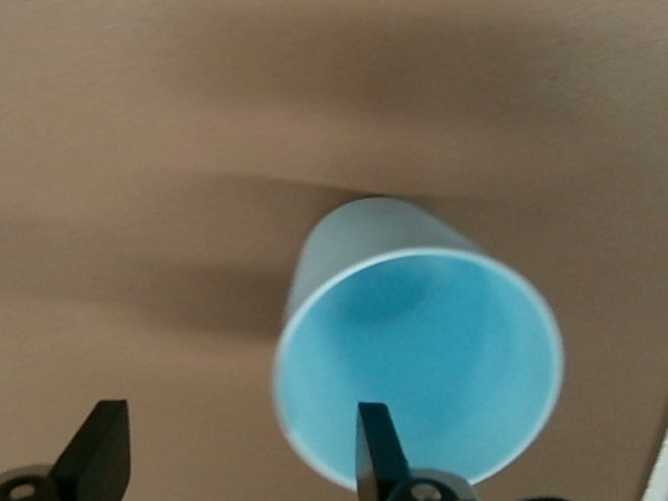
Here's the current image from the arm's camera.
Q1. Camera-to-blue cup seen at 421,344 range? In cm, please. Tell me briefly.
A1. 24.2 cm, roughly.

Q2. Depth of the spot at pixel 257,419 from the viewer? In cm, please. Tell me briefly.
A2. Roughly 26.9 cm from the viewpoint.

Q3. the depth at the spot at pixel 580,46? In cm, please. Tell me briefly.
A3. I'd say 22.7 cm.

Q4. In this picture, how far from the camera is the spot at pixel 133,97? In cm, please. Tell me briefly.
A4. Approximately 21.8 cm.

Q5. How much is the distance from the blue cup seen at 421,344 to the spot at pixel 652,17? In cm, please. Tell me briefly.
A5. Approximately 14.2 cm.

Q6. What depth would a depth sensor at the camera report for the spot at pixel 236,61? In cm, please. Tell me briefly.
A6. Roughly 21.7 cm.

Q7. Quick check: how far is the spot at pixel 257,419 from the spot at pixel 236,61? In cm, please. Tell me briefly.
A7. Best guess: 14.7 cm.

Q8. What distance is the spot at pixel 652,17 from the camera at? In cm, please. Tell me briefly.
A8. 22.6 cm.

